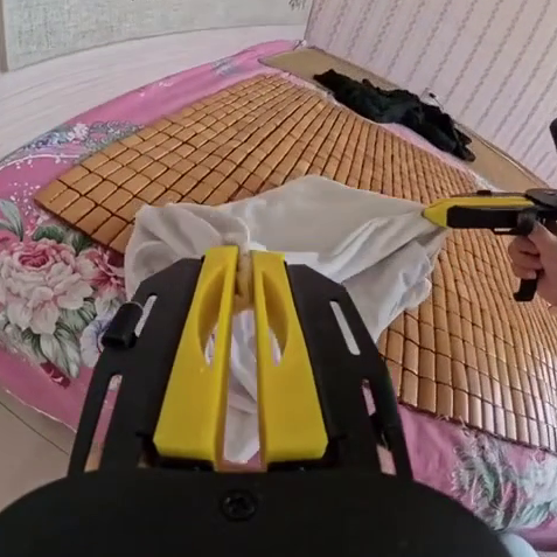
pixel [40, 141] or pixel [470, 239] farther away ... pixel [470, 239]
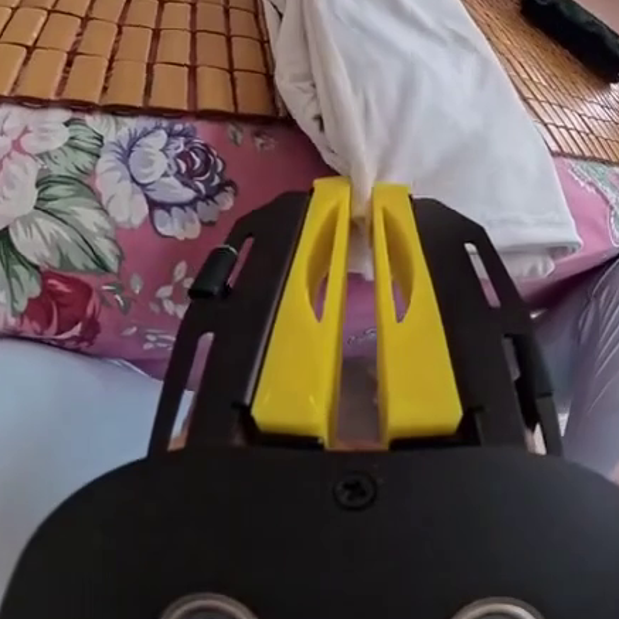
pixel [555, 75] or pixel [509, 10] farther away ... pixel [509, 10]
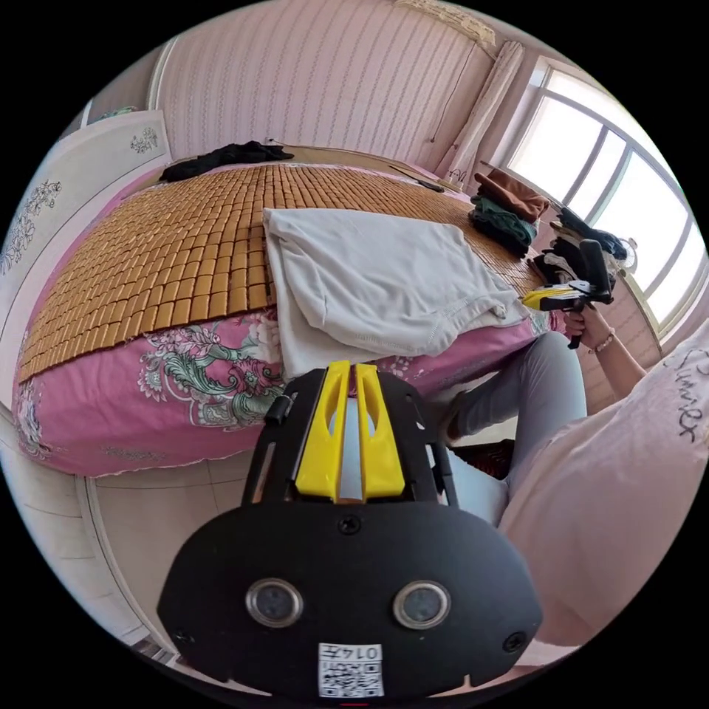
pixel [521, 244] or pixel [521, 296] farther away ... pixel [521, 244]
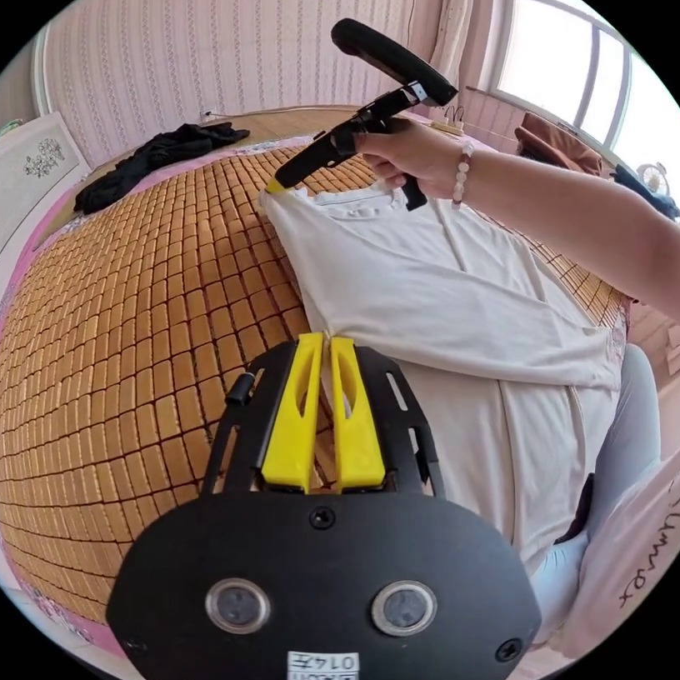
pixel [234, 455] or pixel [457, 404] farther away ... pixel [457, 404]
